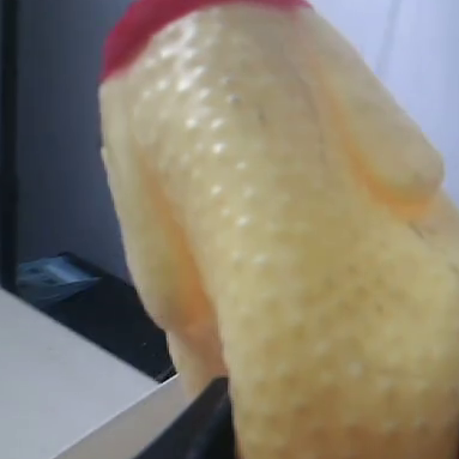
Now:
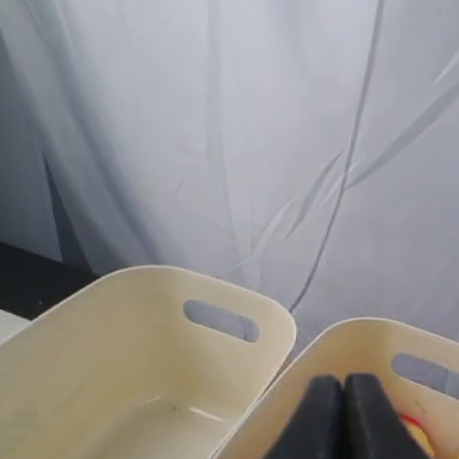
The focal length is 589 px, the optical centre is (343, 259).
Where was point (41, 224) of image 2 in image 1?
hidden
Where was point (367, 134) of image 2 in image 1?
out of view
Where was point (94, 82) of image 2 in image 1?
hidden
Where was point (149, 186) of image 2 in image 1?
hidden
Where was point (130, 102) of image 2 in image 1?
hidden
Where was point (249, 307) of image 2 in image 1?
hidden
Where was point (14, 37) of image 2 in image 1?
hidden
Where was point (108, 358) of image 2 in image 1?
hidden
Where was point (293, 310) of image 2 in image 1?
hidden
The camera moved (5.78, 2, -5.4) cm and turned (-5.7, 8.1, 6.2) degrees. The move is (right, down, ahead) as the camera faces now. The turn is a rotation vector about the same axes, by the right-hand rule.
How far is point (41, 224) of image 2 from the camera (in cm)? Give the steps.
In image 1: hidden, so can't triangulate
Estimated depth ≈ 107.4 cm
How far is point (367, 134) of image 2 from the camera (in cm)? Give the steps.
In image 1: out of view, so can't triangulate
Estimated depth ≈ 56.5 cm
